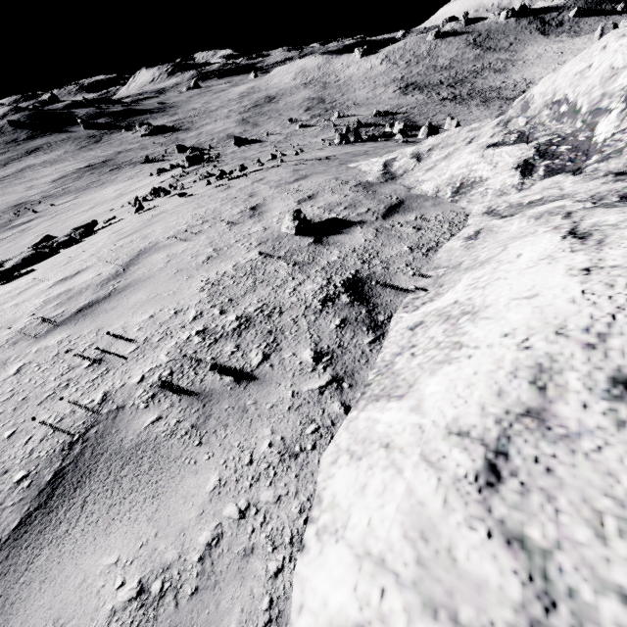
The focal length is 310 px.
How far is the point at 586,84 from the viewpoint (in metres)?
3.84

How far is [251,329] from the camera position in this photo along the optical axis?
239cm

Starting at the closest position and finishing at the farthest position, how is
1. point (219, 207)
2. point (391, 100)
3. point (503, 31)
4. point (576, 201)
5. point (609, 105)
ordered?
point (576, 201) < point (609, 105) < point (219, 207) < point (391, 100) < point (503, 31)

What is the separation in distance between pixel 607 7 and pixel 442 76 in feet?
173

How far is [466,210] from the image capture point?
12.5 ft

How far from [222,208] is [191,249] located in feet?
8.30

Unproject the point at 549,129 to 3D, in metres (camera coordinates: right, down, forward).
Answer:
(3.12, -2.43, 4.15)

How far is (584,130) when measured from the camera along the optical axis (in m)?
3.69

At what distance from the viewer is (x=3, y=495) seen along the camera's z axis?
1604 millimetres

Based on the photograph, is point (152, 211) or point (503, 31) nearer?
point (152, 211)

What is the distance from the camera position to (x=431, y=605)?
2.81ft

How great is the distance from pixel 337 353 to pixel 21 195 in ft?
192

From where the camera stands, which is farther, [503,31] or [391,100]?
[503,31]

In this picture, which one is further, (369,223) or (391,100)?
(391,100)

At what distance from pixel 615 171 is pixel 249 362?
354 centimetres

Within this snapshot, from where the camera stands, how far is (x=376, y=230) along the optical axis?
3.75 meters

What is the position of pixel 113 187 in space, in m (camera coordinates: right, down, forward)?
(-21.69, -13.63, 33.94)

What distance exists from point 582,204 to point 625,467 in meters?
2.41

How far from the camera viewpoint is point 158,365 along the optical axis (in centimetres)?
222

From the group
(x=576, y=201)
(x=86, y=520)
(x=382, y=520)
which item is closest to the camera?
(x=382, y=520)

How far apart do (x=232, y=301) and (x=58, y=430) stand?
149 centimetres

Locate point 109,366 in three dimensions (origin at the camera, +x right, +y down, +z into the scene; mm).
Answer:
(-1553, 406, 2383)

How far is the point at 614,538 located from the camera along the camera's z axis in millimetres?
816
